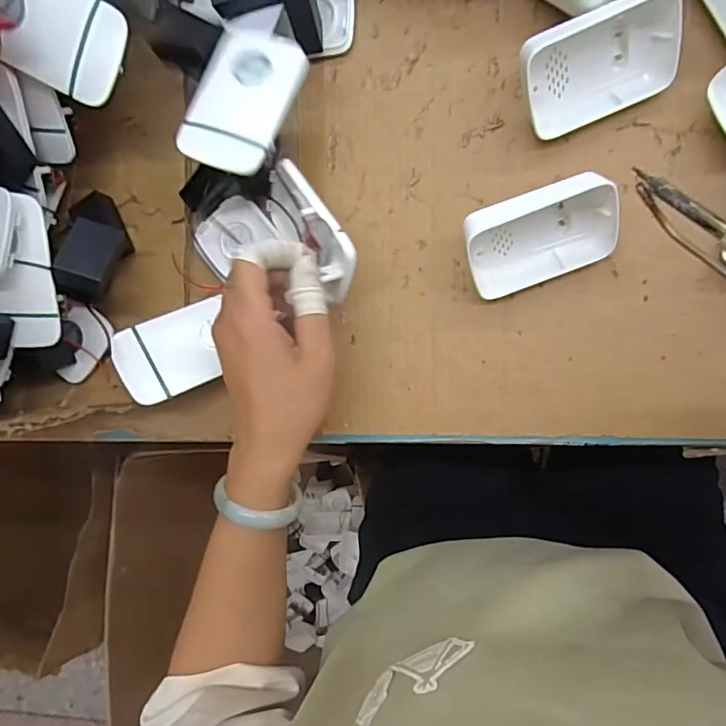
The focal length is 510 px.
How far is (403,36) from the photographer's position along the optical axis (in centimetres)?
39.0

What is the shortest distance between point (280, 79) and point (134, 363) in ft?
0.697

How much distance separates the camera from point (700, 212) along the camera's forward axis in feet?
0.752

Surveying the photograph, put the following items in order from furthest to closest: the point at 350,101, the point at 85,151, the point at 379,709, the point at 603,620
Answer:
the point at 85,151 → the point at 350,101 → the point at 603,620 → the point at 379,709

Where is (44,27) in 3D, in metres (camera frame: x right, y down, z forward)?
(-0.188, -0.199, 0.341)

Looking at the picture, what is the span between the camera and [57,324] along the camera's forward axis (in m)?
0.367

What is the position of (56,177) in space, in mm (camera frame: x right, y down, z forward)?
(-222, -134, 409)

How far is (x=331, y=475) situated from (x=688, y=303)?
2.774ft

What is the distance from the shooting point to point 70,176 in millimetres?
439

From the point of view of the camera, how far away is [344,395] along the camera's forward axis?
1.242 feet

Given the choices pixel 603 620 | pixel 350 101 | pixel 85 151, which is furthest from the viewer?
pixel 85 151

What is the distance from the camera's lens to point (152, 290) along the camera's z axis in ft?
1.390

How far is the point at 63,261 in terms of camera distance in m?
0.356

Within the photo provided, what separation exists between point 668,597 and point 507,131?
14.43 inches

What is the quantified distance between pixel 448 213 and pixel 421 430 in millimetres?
158

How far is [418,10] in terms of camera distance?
1.276 ft

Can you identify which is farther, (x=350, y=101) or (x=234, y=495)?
(x=350, y=101)

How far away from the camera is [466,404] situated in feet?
1.184

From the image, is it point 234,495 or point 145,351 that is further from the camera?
point 145,351

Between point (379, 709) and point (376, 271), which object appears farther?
point (376, 271)

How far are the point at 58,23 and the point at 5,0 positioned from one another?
0.029 m

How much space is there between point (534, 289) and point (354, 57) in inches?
8.66

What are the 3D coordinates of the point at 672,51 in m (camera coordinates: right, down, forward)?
(0.198, -0.196, 0.321)
